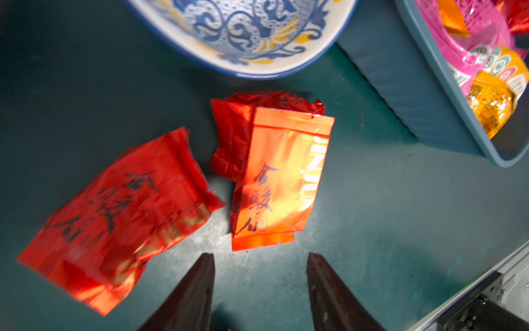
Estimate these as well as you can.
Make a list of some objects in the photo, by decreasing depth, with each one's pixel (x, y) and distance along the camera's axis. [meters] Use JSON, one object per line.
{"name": "yellow snack packet", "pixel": [452, 19], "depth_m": 0.133}
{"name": "orange tea packet", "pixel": [274, 200], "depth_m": 0.124}
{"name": "blue plastic bin", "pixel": [390, 42], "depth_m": 0.115}
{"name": "blue and white bowl", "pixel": [256, 39], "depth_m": 0.114}
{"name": "pink snack packet", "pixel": [465, 57], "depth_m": 0.114}
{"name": "red tea packet", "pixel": [233, 115], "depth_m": 0.103}
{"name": "red tea packet", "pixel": [97, 246], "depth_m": 0.091}

